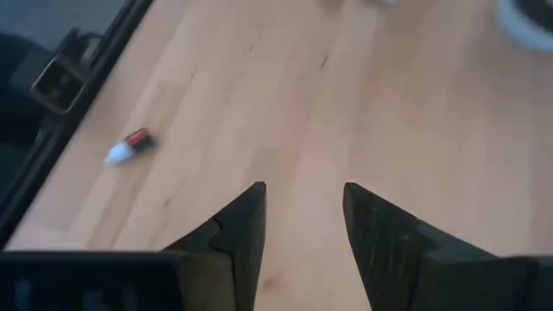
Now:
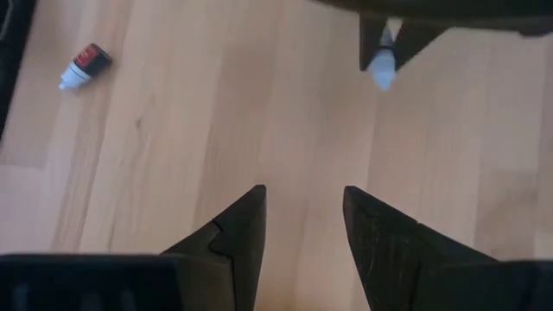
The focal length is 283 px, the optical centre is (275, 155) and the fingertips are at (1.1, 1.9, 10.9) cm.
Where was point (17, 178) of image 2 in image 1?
[41, 238]
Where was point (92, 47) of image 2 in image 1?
[142, 130]
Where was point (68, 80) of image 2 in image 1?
[114, 155]
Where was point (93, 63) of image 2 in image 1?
[139, 143]
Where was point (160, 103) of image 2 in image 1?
[191, 186]
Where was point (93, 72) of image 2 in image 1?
[137, 150]
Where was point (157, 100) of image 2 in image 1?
[189, 183]
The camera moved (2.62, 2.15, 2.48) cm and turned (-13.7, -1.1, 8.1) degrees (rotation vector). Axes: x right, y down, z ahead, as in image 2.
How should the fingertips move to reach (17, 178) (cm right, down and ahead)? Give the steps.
Match in image 1: (41, 238)
Lens distortion: small
Without the rotation = (41, 238) rotated by (13.7, 1.1, -8.1) degrees = (70, 197)
Parallax in x = 70 − 17 = 53 px
Pixels from centre = 70 − 275 = -205 px
Depth = (focal length × move right − pixels from centre × move ahead) ÷ parallax = (283 × 2.62 − (-205) × 2.48) ÷ 53 = (741.46 − (-508.4)) ÷ 53 = 1249.86 ÷ 53 = 23.6 cm
Right of the camera ≈ -21.8 cm
Down from the camera ≈ 1.9 cm
Offset = (right, down, depth) − fingertips = (-21.8, 1.9, 23.6) − (1.1, 1.9, 10.9) = (-22.9, 0.0, 12.7) cm
Would the fingertips close on that exact spot? no
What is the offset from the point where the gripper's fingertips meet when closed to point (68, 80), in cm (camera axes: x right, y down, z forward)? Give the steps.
Match in image 1: (114, 155)
Lens distortion: small
Without the rotation = (114, 155) rotated by (13.7, 1.1, -8.1) degrees = (115, 110)
Parallax in x = 115 − 68 = 47 px
Pixels from centre = 115 − 275 = -160 px
Depth = (focal length × move right − pixels from centre × move ahead) ÷ parallax = (283 × 2.62 − (-160) × 2.48) ÷ 47 = (741.46 − (-396.8)) ÷ 47 = 1138.26 ÷ 47 = 24.2 cm
Right of the camera ≈ -18.0 cm
Down from the camera ≈ -6.5 cm
Offset = (right, down, depth) − fingertips = (-18.0, -6.5, 24.2) − (1.1, 1.9, 10.9) = (-19.1, -8.4, 13.3) cm
Would the fingertips close on that exact spot? no
